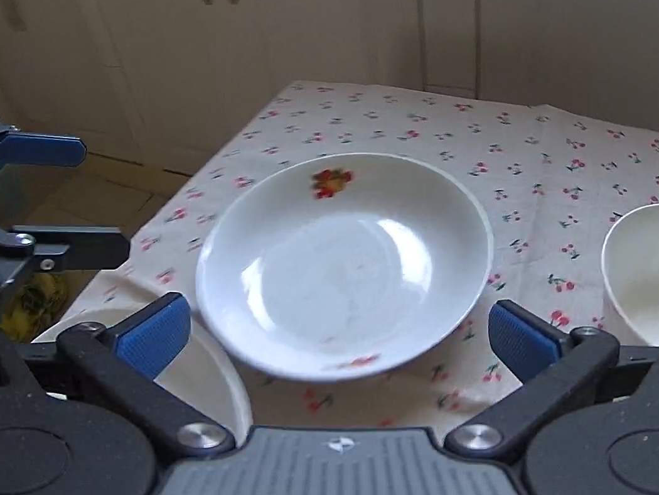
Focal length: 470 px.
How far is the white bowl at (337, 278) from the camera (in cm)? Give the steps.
True size ~ 17.8 cm
Edges: (200, 309), (488, 224)
Apparent size = sqrt((488 - 200)**2 + (309 - 224)**2) = 300 px
Distance = focal length * true size / apparent size = 470 * 17.8 / 300 = 27.9 cm
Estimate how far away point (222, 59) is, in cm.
87.4
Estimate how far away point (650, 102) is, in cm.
56.8
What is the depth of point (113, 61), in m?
1.01
